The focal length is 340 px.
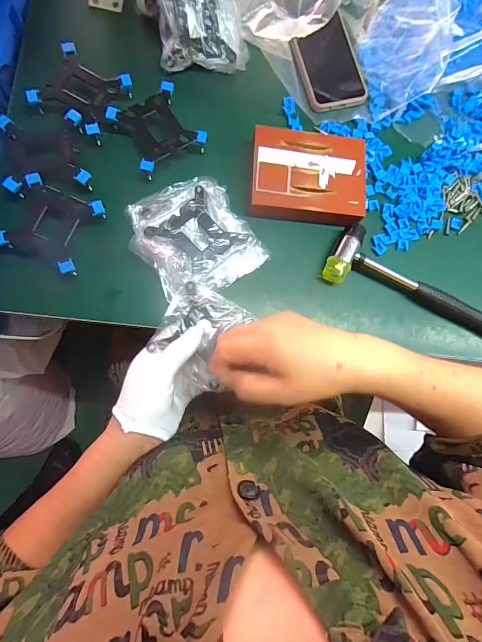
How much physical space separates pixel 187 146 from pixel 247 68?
151 mm

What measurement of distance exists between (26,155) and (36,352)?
1.468 feet

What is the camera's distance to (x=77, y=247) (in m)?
0.38

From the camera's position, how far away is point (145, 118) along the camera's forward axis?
398 millimetres

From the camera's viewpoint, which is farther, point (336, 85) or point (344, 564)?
point (336, 85)

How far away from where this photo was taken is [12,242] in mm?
379

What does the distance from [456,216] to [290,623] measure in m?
0.49

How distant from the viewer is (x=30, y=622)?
0.660 feet

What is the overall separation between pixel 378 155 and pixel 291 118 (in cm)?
12.6

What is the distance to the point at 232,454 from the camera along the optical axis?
0.28 m

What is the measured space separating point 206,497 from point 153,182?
13.81 inches

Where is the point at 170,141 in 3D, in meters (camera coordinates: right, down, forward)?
(-0.083, -0.211, 0.400)

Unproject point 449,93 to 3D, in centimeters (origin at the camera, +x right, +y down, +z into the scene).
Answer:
(29.5, -32.0, 48.2)

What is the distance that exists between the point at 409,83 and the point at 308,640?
1.897 ft

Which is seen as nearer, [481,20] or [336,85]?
[481,20]

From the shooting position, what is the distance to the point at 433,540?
205mm

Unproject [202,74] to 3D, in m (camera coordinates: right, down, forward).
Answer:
(-0.049, -0.318, 0.441)

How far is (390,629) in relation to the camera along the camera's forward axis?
0.15 m

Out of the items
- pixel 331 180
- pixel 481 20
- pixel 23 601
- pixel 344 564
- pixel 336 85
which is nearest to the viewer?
pixel 344 564

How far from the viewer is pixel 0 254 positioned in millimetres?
374

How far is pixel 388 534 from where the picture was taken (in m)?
0.21

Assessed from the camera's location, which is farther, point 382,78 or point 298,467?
point 382,78

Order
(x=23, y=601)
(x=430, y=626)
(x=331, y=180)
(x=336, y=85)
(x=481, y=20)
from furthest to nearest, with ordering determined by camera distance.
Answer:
(x=336, y=85) → (x=481, y=20) → (x=331, y=180) → (x=23, y=601) → (x=430, y=626)
